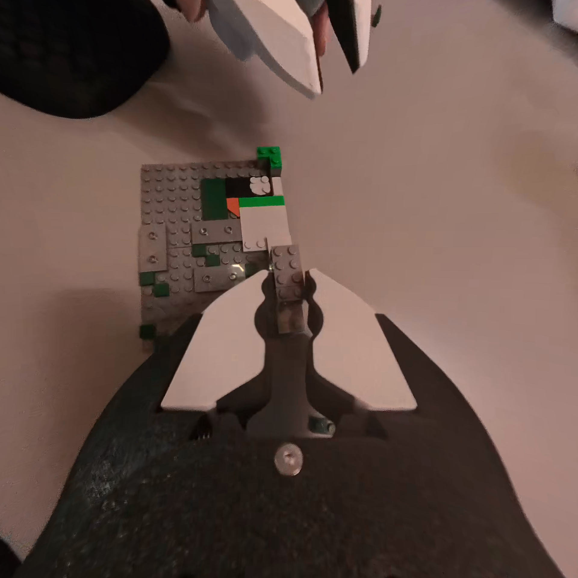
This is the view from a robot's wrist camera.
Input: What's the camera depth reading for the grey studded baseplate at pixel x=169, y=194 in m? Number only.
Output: 0.171
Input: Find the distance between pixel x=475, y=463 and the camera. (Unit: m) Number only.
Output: 0.052
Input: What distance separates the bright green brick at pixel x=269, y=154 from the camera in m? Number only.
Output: 0.177
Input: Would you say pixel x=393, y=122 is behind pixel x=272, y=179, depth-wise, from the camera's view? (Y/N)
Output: Y.
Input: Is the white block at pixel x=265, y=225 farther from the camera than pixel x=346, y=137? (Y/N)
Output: N.
